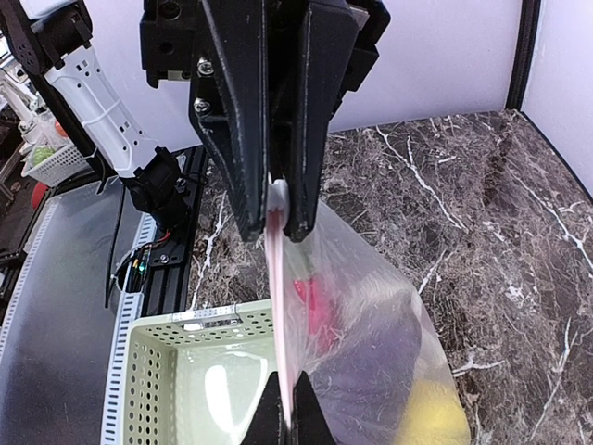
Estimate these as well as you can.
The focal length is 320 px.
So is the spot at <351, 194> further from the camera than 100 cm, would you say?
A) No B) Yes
A

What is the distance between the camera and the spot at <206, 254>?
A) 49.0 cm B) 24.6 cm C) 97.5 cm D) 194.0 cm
A

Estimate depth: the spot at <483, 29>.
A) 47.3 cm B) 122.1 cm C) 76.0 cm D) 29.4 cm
A

